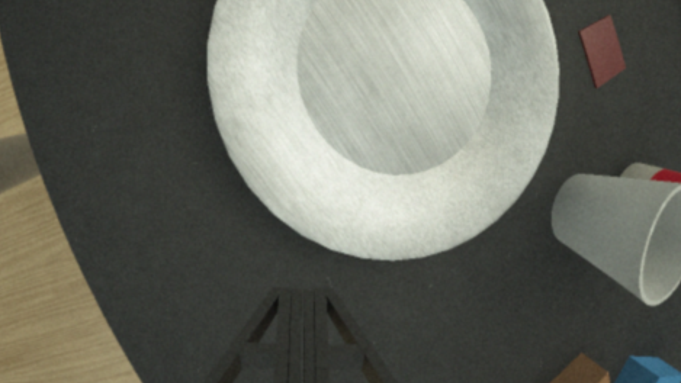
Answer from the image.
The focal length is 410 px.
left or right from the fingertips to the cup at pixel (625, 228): right
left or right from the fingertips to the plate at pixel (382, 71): right
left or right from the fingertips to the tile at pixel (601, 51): right
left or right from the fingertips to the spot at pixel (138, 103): left
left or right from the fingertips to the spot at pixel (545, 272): right
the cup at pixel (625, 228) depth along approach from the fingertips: 90mm
